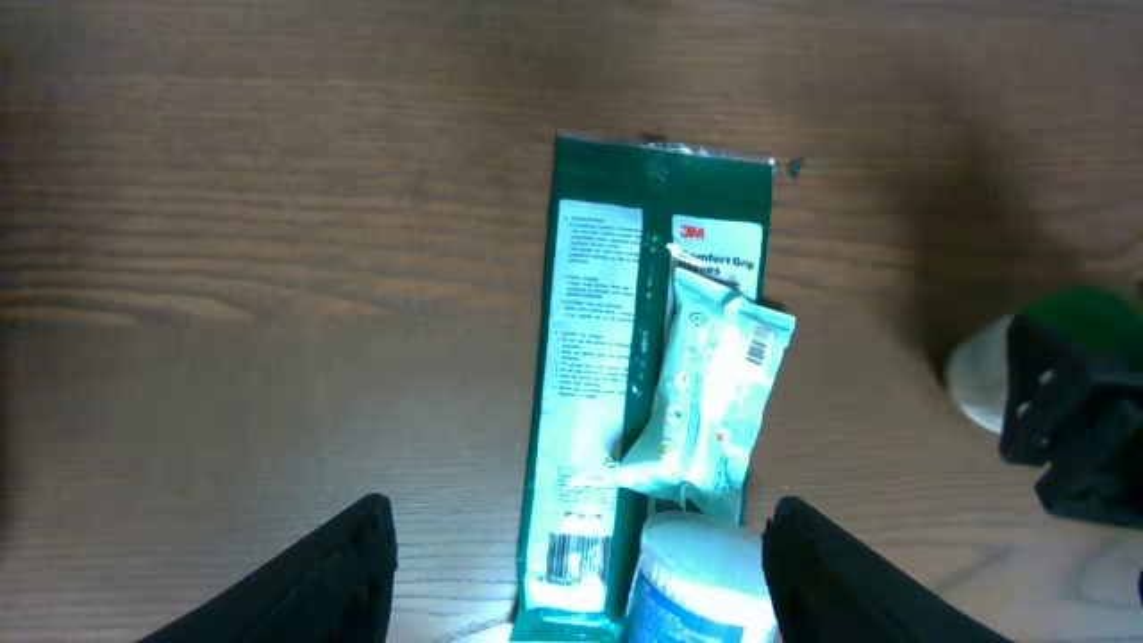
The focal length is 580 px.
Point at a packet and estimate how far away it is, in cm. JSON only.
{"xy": [684, 465], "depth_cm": 32.2}
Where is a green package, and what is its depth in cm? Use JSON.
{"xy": [645, 195], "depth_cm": 35.7}
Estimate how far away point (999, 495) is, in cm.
39.1
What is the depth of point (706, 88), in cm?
37.7
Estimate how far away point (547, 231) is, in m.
0.357
